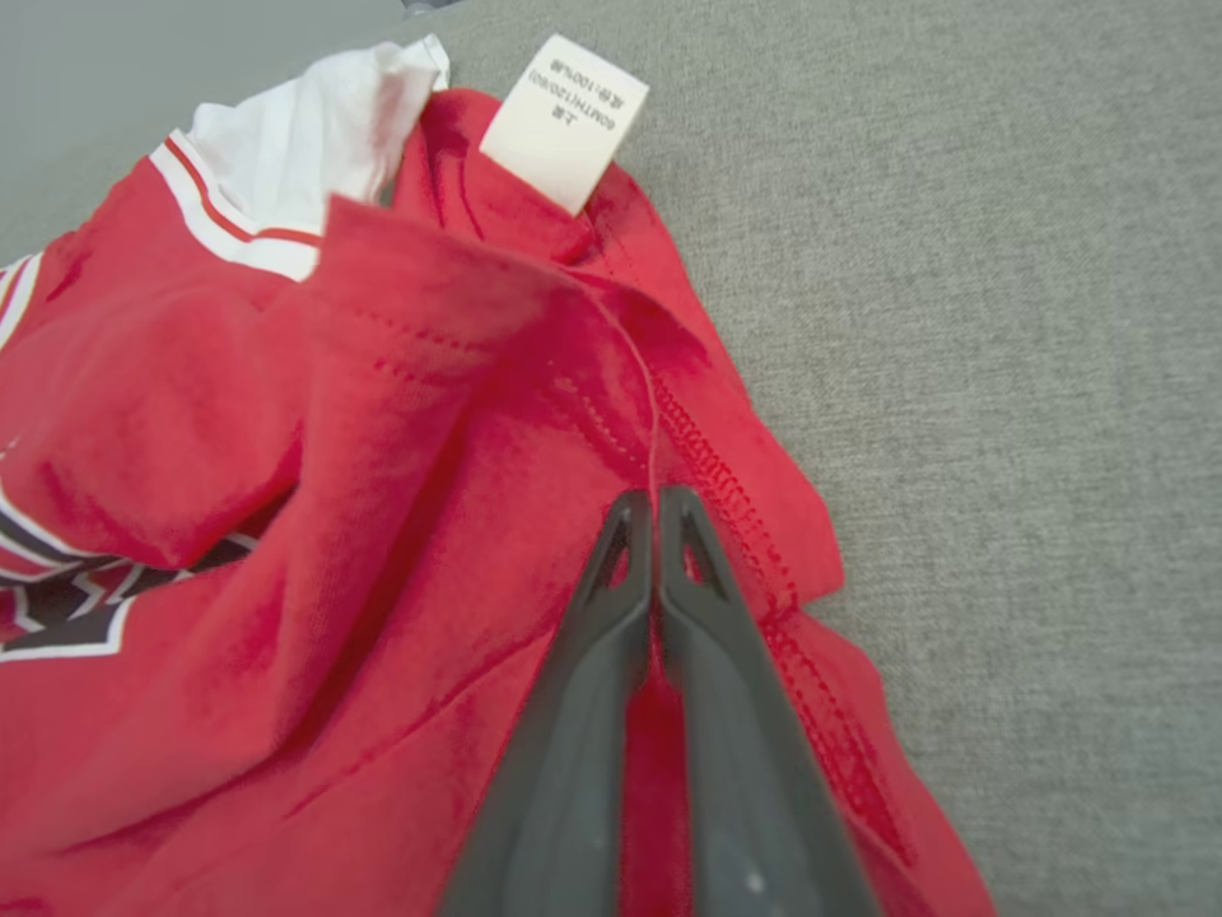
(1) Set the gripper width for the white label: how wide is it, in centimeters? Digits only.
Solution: 2.7
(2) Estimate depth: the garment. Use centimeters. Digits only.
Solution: 12.6
